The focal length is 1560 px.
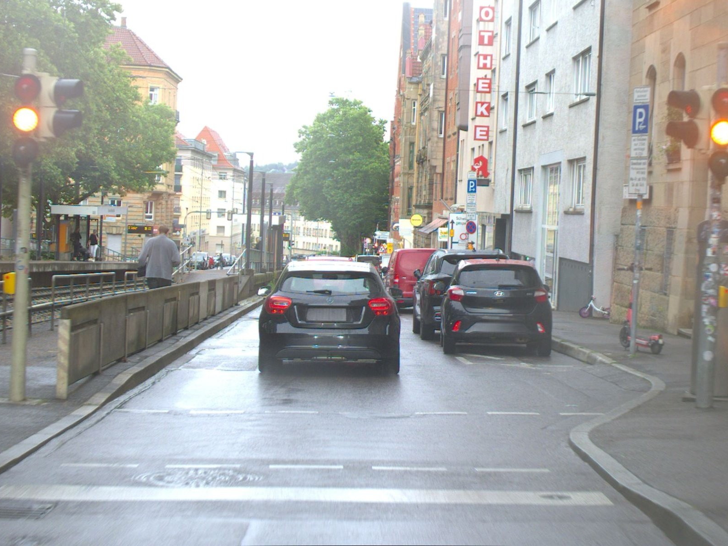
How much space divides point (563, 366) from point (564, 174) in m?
25.8

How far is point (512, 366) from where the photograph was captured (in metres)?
20.5

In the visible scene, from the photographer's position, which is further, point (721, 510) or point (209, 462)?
point (209, 462)

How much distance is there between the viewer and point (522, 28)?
185 ft

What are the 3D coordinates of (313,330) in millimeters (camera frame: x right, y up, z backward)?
(-600, -678, -18560)

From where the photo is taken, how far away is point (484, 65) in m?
68.6

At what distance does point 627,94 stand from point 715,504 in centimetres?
2946

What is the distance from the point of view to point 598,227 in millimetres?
38596

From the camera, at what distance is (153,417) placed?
43.2 feet

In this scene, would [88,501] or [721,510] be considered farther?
[88,501]

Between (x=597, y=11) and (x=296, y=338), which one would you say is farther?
(x=597, y=11)

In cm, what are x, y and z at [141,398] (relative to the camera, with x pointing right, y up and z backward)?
(-212, -119, -1487)

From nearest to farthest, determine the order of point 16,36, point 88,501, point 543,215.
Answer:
point 88,501, point 543,215, point 16,36

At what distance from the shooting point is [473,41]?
71413mm

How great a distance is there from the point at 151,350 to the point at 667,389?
661 centimetres

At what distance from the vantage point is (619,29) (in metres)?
36.6

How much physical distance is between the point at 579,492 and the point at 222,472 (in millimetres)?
2263

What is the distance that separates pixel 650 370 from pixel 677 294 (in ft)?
33.9

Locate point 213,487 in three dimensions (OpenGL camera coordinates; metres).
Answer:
(-0.87, -1.24, -9.03)

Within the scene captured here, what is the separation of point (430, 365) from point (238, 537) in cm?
1254

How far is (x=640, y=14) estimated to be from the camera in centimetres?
3640

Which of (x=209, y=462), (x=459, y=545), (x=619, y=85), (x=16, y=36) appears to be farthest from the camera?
(x=16, y=36)

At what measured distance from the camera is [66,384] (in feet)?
49.6
